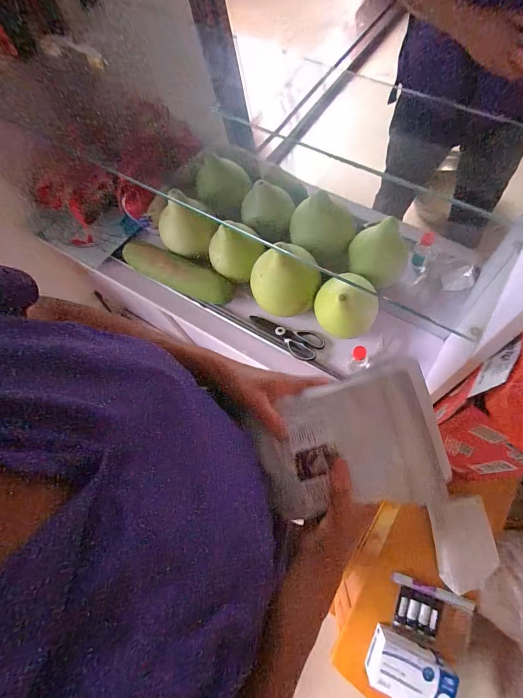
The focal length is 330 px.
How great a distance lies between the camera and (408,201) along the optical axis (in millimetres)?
1220

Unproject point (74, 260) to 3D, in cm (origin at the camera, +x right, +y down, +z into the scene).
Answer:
(-52.6, -25.3, 108.7)

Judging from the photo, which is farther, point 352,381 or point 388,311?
point 388,311

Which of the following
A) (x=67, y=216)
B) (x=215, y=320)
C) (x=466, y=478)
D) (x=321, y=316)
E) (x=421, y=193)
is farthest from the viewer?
(x=421, y=193)

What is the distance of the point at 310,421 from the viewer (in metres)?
0.350

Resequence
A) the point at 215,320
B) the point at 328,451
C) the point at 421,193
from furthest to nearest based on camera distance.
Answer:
the point at 421,193, the point at 215,320, the point at 328,451

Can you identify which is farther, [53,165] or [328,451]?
[53,165]

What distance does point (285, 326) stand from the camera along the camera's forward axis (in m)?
0.850

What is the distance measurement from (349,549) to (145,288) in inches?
35.53

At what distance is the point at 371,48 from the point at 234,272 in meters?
2.060

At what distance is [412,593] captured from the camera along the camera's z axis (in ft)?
1.918

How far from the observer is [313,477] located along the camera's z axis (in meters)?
0.340

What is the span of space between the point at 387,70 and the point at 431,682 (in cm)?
266.2

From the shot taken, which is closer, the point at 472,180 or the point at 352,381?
the point at 352,381

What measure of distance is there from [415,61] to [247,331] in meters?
0.751

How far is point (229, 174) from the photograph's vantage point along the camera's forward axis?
94.0 cm

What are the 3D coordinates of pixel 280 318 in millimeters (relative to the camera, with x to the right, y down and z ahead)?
(58, -73, 845)

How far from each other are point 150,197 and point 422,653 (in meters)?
1.140

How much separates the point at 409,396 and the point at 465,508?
0.465 metres

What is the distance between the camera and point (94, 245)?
106.2 cm

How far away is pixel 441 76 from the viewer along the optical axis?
2.526ft

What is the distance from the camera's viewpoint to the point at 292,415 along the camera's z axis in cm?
35.5

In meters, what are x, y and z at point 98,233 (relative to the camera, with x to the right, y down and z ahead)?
(-0.446, -0.323, 1.052)
